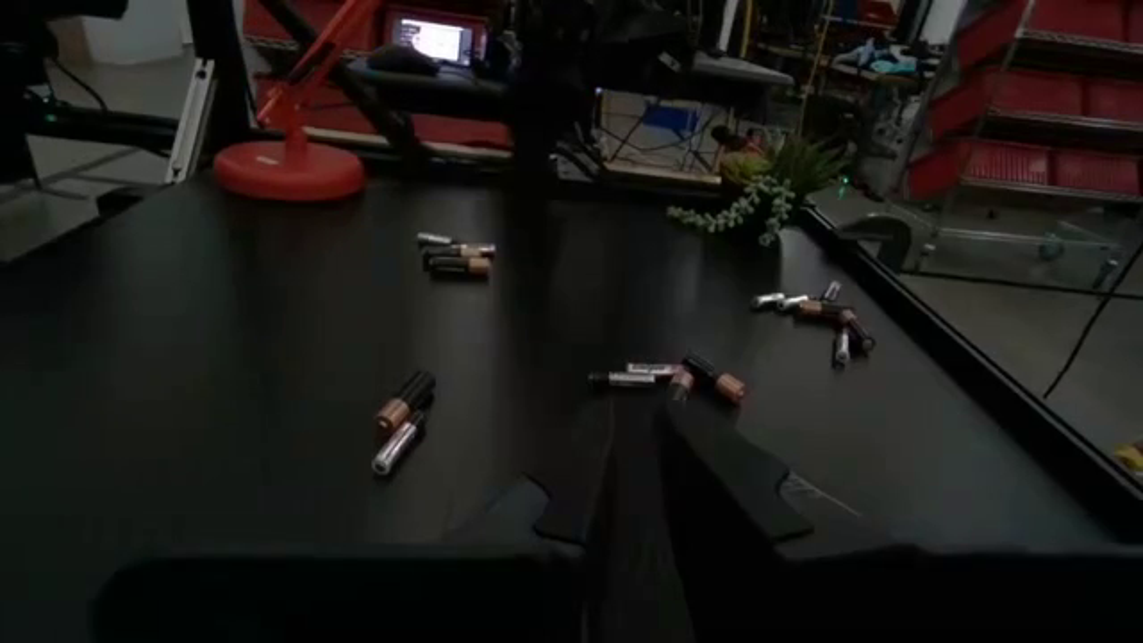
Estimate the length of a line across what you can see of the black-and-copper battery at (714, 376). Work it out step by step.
Actual size ≈ 4.9 cm
Endpoints: (685, 357), (744, 397)
Size in pixels = √((744 − 685)² + (397 − 357)²) = 71 px
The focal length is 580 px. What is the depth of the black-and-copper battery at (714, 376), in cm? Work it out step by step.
Distance = focal length × actual size / size in pixels = 580 × 4.9 / 71 = 40.0 cm
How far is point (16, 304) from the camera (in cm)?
37.3
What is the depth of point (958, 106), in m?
2.863
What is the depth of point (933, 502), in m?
0.329
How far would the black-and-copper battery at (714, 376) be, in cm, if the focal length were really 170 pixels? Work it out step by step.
Distance = focal length × actual size / size in pixels = 170 × 4.9 / 71 = 11.7 cm
